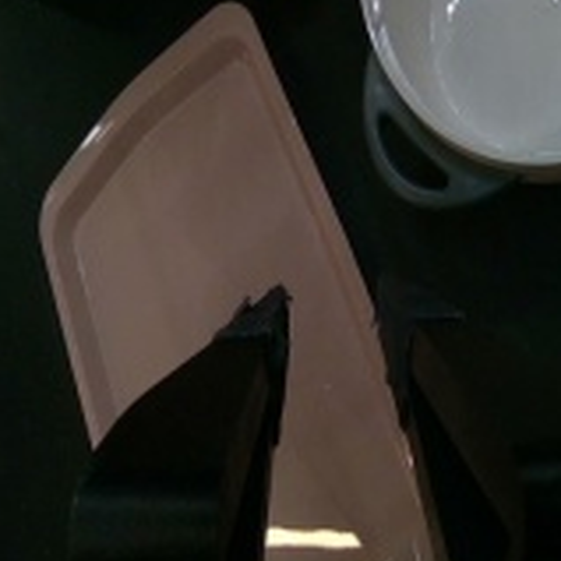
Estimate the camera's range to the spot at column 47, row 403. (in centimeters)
Close to 30.6 cm.

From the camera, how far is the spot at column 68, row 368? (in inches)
Somewhere near 11.9 in.

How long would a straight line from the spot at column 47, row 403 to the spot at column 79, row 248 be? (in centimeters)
It comes to 6.5 cm.

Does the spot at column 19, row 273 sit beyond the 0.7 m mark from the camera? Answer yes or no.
no

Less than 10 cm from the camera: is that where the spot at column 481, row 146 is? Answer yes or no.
no

